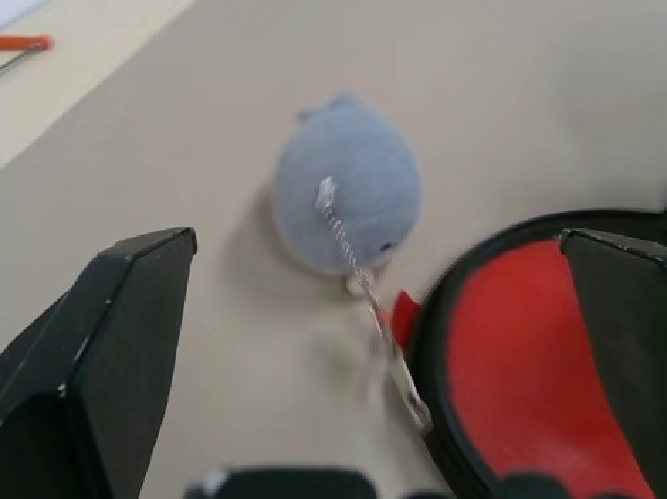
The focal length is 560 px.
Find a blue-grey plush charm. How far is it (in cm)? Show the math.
Pixel: (342, 143)
Endpoints: (294, 252), (393, 128)
Apparent size = √((393 − 294)² + (252 − 128)²) = 159 px
Actual size ≈ 7.6 cm
Depth = focal length × actual size / apparent size = 560 × 7.6 / 159 = 26.8 cm
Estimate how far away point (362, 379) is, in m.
0.24
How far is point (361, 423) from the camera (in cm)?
22.2
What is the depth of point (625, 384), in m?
0.08
